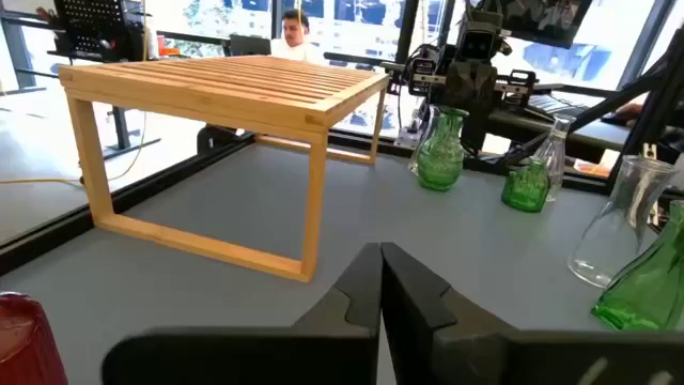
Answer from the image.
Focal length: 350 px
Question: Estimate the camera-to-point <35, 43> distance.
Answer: approximately 156.6in

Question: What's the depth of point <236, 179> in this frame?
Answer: approximately 21.1in

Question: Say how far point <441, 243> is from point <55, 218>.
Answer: approximately 17.0in

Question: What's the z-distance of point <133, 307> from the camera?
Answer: approximately 11.2in

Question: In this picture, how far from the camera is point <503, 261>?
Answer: approximately 16.4in

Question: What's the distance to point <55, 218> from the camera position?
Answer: approximately 13.8in

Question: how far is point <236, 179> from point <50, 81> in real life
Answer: approximately 204.1in

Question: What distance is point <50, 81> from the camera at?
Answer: approximately 164.5in

